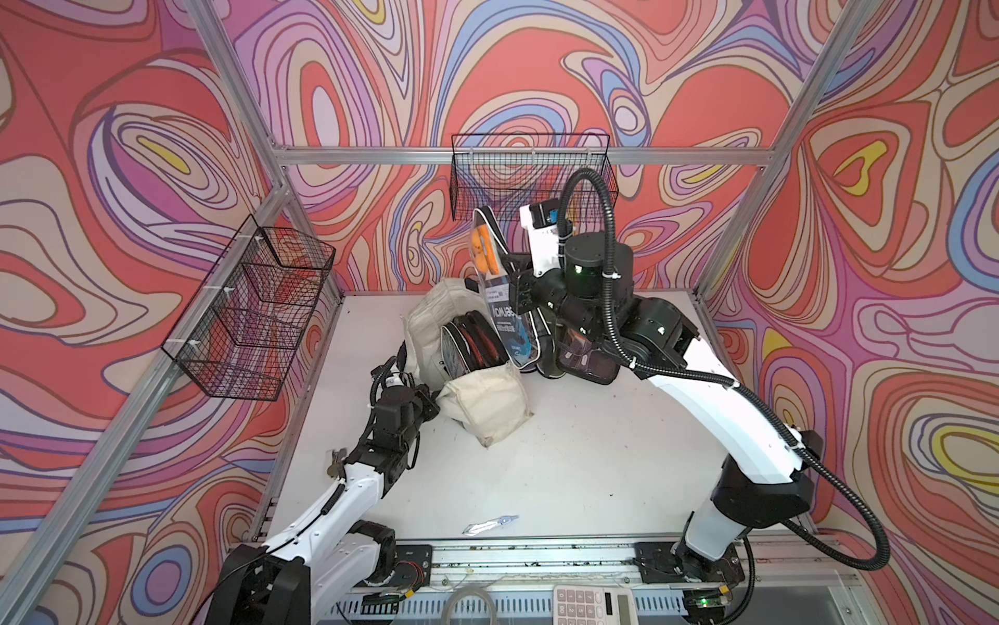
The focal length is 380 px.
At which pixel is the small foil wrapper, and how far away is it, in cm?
(475, 528), 79.2 cm
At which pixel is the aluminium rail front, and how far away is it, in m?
(625, 557), 0.777 m
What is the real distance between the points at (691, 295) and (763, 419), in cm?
91.1
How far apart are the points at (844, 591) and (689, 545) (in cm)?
37.4
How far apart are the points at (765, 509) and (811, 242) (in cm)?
65.8
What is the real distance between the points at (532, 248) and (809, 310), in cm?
71.0
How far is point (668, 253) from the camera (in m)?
1.167
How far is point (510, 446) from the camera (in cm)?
91.4
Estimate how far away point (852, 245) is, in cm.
73.0
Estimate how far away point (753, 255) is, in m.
1.034
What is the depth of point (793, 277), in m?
0.873
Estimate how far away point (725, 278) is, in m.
1.147
